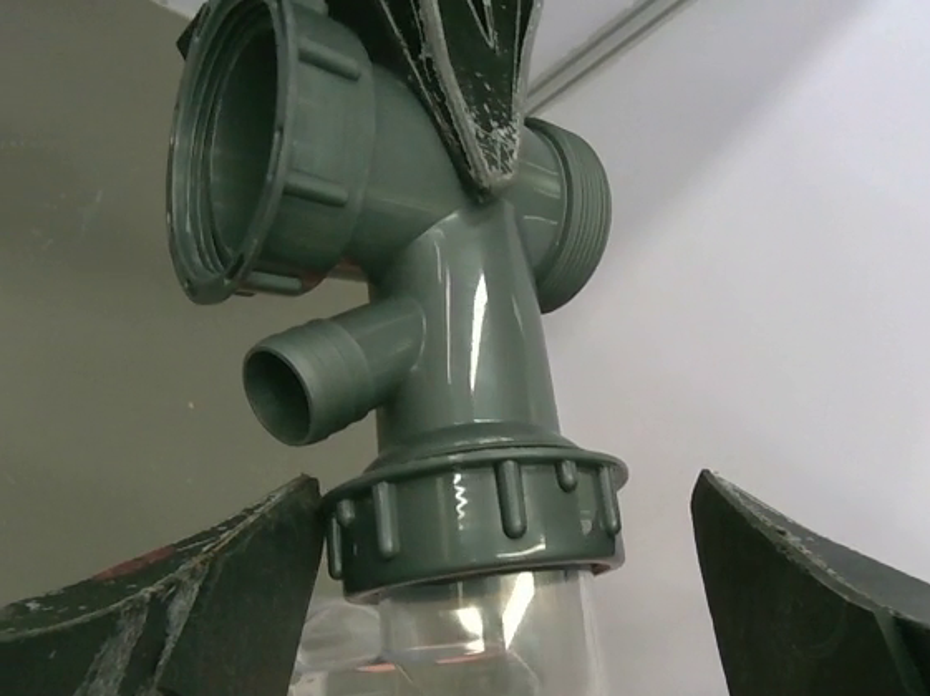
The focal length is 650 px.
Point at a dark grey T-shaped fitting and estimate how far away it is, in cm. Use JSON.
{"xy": [312, 166], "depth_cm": 12.0}
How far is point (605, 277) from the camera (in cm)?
82.7
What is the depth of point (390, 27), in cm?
13.6
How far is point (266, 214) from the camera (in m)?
0.119
